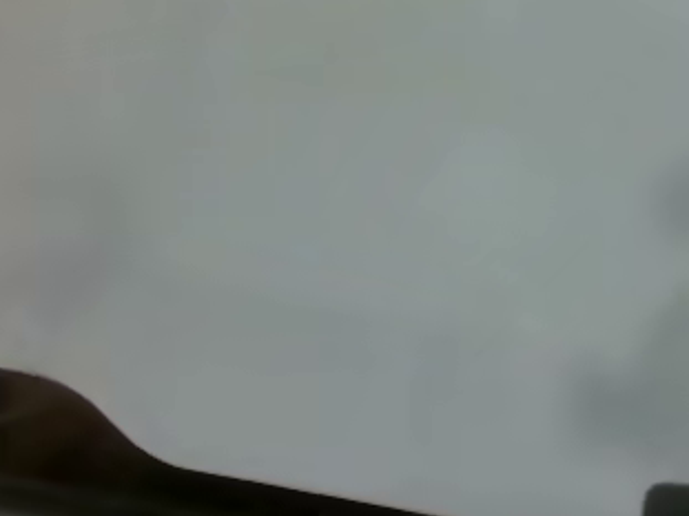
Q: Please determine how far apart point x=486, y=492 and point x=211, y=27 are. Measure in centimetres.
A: 20.2 centimeters.
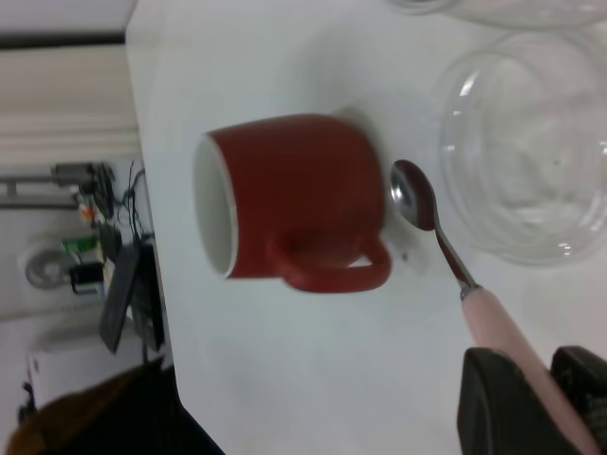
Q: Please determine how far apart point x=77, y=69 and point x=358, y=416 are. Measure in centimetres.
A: 71.1 centimeters.
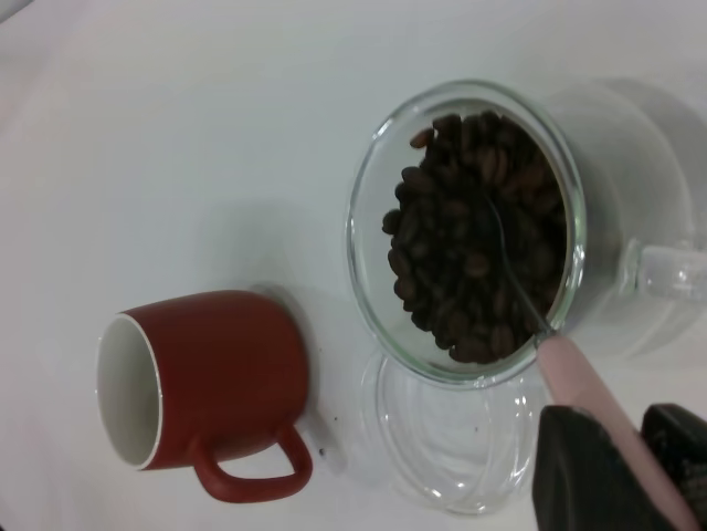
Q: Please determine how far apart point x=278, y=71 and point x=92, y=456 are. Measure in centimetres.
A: 41.0 centimeters.
